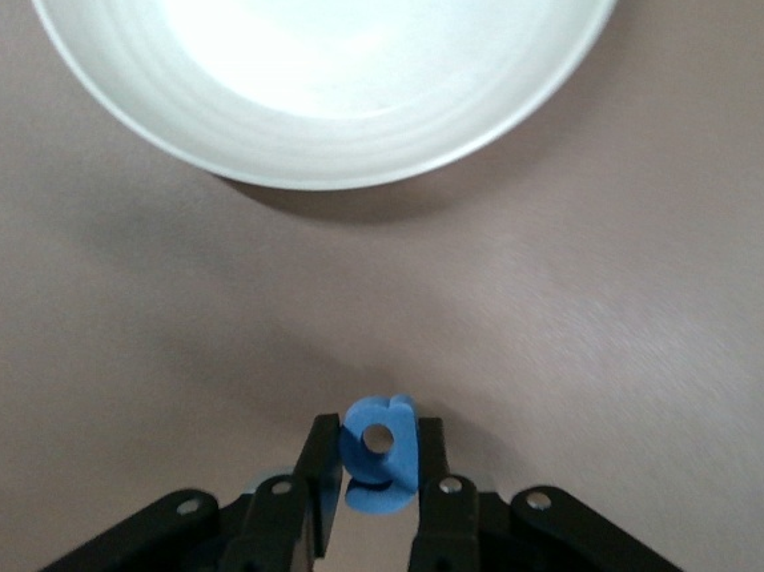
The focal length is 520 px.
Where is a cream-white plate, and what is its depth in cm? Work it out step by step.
Location: (171, 120)
Edges: (65, 61), (579, 61)
Apparent size = 579 − 65 = 514 px
Physical size ≈ 15.9 cm
Depth = focal length × physical size ÷ apparent size = 520 × 15.9 ÷ 514 = 16.1 cm
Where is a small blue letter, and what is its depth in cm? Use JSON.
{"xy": [381, 455], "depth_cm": 15.5}
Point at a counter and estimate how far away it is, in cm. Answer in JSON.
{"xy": [676, 278], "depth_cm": 18.1}
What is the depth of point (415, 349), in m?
0.183
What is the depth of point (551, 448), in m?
0.180
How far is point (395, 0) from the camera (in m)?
0.182
